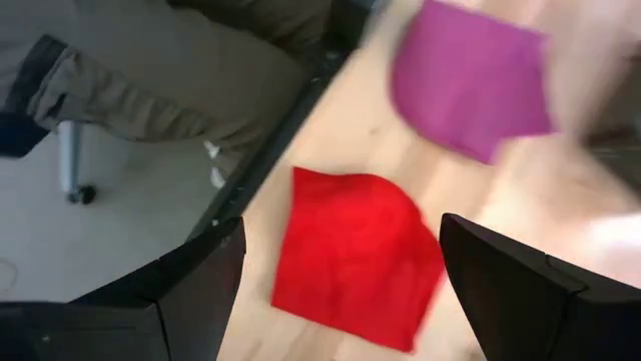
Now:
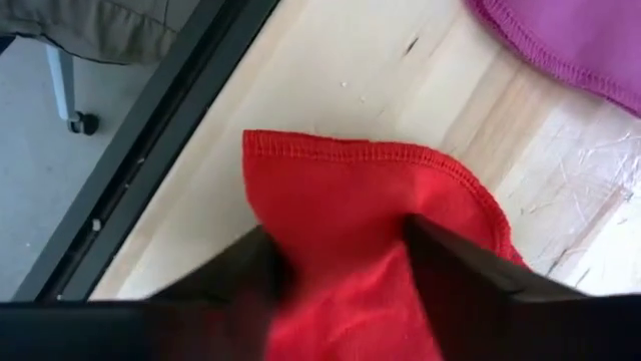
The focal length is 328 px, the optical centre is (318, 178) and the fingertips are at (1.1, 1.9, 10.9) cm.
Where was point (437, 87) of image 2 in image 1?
[387, 150]
